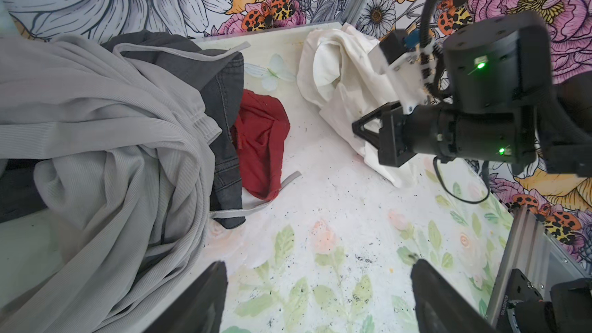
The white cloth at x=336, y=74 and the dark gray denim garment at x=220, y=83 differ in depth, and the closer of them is the dark gray denim garment.
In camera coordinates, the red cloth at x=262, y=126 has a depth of 39 centimeters.
